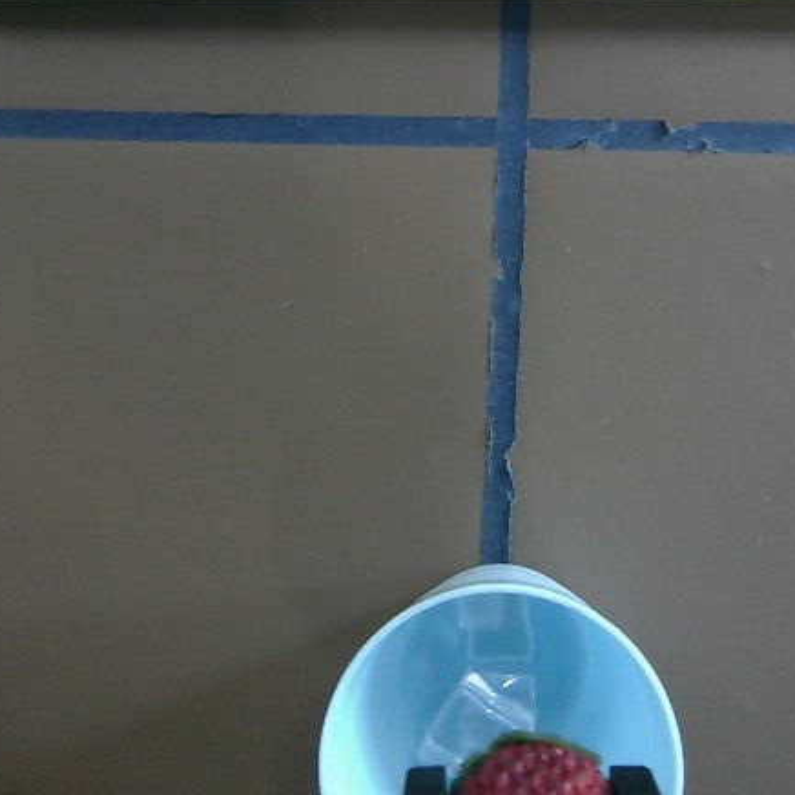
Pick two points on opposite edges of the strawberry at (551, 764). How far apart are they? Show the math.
Physical size ≈ 2.4 cm
Edges: (467, 764), (598, 764)
Apparent size = 598 - 467 = 131 px
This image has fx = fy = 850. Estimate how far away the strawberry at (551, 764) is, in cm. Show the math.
Depth = focal length × physical size / apparent size = 850 × 2.4 / 131 = 15.6 cm
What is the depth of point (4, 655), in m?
0.269
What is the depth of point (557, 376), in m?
0.265
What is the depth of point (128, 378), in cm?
27.2
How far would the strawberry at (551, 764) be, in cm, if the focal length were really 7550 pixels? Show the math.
Depth = focal length × physical size / apparent size = 7550 × 2.4 / 131 = 138.3 cm
